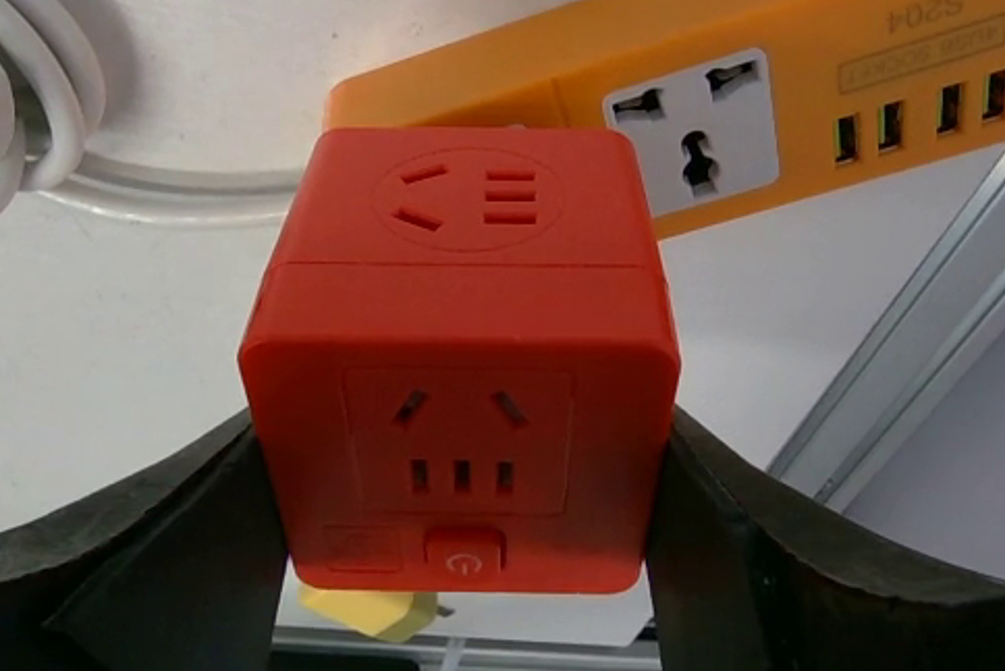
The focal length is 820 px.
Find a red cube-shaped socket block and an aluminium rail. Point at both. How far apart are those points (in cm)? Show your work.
Red cube-shaped socket block: pixel (464, 356), depth ≈ 10.7 cm
Aluminium rail: pixel (949, 298), depth ≈ 26.5 cm
Offset across the image ≈ 15.3 cm
Depth offset = 26.5 − 10.7 = 15.8 cm
Distance = √(offset across the image² + depth offset²) = √(15.3² + 15.8²) = 22.0 cm
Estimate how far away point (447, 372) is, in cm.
10.8
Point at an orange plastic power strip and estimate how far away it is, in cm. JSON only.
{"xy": [810, 79], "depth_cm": 16.4}
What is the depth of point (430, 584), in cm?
13.6
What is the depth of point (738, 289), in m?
0.25
